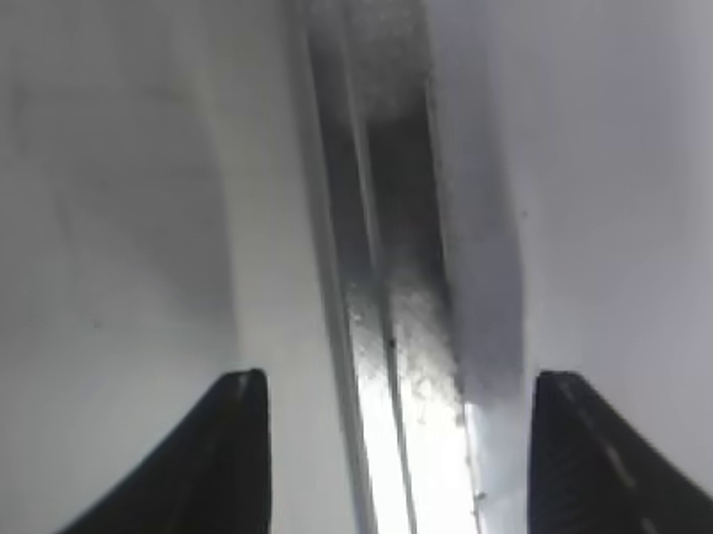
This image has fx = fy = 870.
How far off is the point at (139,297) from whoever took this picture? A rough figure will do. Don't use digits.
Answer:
Fourteen centimetres.
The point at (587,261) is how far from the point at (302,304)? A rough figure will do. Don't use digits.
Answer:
Five centimetres.
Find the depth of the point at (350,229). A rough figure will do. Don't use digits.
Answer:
Thirteen centimetres.
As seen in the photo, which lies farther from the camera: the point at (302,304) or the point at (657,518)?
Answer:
The point at (302,304).
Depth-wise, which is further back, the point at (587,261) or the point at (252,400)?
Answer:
The point at (587,261).
